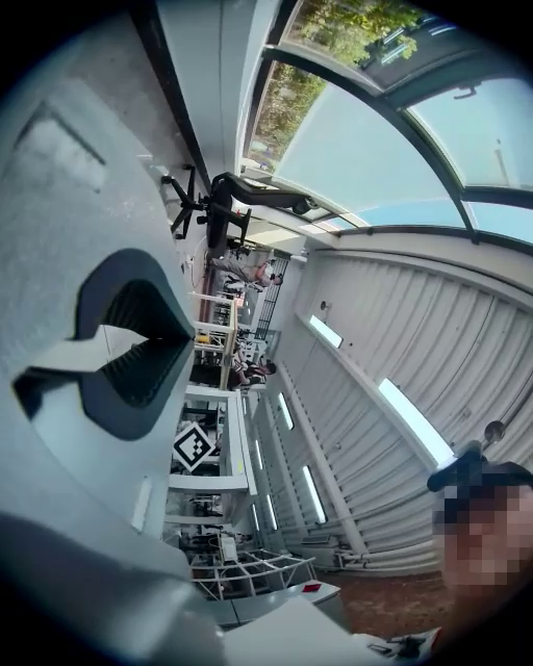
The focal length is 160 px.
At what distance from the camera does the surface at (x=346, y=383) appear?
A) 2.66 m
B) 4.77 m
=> A
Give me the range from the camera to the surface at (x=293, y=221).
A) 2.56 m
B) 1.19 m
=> A
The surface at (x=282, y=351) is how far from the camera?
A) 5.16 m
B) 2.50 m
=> A
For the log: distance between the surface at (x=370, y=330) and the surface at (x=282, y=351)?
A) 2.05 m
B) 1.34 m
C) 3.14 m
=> C
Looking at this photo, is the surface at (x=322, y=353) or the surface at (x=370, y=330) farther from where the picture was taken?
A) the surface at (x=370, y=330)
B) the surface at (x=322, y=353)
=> B
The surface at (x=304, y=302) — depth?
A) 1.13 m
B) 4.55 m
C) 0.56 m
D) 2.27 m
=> B
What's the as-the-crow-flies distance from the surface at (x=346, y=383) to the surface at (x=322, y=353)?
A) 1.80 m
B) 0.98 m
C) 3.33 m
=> B
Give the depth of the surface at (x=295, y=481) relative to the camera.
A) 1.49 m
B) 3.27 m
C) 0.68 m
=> B
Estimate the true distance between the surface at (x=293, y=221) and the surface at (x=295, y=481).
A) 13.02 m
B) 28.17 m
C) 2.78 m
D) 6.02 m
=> D
